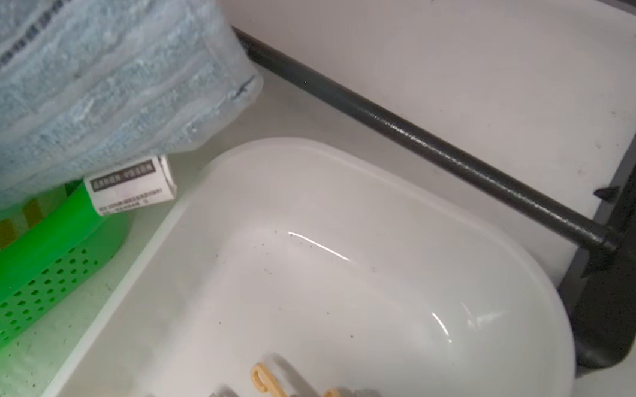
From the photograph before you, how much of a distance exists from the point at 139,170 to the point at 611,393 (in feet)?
0.816

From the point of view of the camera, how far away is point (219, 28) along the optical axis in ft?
0.356

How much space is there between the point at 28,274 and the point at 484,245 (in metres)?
0.180

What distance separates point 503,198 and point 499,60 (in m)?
0.110

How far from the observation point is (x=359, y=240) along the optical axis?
0.224 metres

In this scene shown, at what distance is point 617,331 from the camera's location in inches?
8.60

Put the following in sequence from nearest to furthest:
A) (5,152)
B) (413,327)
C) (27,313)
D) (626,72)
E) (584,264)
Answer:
(5,152)
(27,313)
(413,327)
(584,264)
(626,72)

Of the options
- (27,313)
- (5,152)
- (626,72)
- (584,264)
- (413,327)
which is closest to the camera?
(5,152)

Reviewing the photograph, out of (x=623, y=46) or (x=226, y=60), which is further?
(x=623, y=46)

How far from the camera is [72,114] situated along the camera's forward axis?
10.5 cm

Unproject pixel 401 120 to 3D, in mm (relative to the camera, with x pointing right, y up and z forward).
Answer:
(49, 44, 282)

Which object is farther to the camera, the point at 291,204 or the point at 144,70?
the point at 291,204

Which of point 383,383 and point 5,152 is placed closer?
point 5,152

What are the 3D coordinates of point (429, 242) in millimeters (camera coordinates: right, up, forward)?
(49, -21, 203)

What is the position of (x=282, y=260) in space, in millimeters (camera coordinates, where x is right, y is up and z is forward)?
(-22, -33, 230)

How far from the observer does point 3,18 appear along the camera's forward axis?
0.087m

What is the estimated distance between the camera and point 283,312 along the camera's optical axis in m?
0.218

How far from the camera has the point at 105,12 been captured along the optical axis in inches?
3.77

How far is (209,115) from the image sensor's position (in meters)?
0.121

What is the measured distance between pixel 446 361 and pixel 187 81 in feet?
0.592

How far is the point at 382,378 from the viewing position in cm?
21.0

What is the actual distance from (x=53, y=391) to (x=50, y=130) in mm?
91

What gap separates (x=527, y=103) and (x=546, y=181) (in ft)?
0.184
